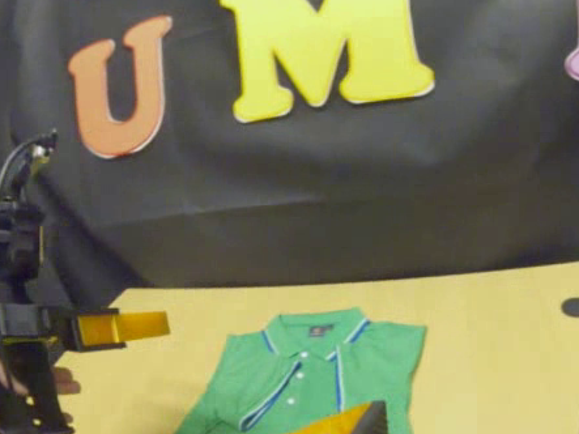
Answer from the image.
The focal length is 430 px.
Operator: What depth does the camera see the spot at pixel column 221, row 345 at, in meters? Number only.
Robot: 0.699
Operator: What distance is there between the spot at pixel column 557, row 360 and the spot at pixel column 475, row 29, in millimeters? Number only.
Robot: 567
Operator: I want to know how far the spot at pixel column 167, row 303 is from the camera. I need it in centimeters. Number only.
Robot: 91.4
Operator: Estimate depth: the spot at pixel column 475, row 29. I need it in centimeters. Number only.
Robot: 54.2
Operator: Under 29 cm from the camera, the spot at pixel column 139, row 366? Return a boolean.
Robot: False
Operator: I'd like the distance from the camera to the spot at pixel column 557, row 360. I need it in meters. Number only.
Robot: 0.424
